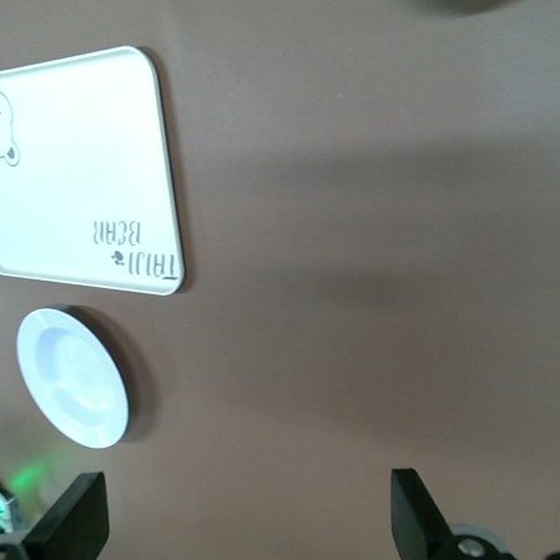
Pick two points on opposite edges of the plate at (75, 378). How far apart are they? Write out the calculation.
Actual size ≈ 21.9 cm
Opposite edges: (30, 315), (115, 443)
Size in the image = √((115 − 30)² + (443 − 315)²) = 154 px
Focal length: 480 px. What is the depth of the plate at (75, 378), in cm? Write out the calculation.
Depth = focal length × actual size / size in the image = 480 × 21.9 / 154 = 68.3 cm
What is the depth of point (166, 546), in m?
0.769
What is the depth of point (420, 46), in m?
0.365
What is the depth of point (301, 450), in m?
0.561
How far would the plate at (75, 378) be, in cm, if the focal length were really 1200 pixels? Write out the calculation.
Depth = focal length × actual size / size in the image = 1200 × 21.9 / 154 = 170.6 cm
